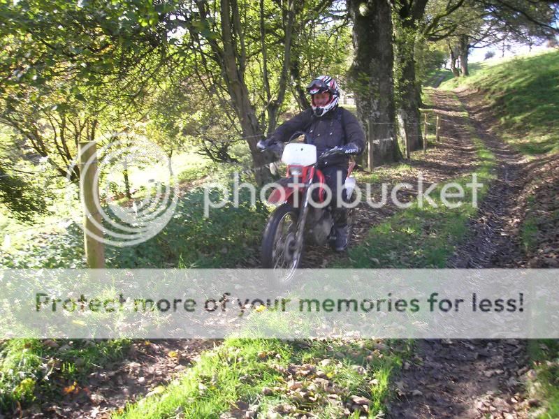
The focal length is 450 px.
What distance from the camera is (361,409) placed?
364 cm

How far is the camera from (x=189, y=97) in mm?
10578

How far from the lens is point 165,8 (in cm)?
550

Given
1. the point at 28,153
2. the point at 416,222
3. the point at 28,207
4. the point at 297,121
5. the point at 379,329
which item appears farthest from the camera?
the point at 28,153

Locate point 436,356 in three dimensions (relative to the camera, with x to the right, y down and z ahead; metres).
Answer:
(1.57, 1.48, 4.54)

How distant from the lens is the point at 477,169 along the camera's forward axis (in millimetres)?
14414

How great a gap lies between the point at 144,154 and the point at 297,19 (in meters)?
10.2

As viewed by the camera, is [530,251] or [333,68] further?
[333,68]

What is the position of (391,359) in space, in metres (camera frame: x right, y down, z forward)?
(1.05, 1.41, 4.26)

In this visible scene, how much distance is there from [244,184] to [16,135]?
9.81 m

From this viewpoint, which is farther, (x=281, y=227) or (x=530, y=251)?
(x=530, y=251)

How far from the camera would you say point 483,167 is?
1446 cm

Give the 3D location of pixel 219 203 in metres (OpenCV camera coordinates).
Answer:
(-0.91, -0.09, 6.80)

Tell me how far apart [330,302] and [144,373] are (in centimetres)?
227

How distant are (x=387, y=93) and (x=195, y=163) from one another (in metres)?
10.7

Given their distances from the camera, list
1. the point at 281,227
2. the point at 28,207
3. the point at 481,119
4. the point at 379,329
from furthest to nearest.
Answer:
the point at 481,119
the point at 28,207
the point at 281,227
the point at 379,329

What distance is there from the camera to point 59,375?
159 inches

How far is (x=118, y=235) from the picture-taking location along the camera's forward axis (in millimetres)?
5887

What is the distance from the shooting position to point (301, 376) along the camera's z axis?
4.05 m

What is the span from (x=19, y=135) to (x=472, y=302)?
530 inches

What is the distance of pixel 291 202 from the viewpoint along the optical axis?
19.0 feet

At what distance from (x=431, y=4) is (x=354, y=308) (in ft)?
89.6
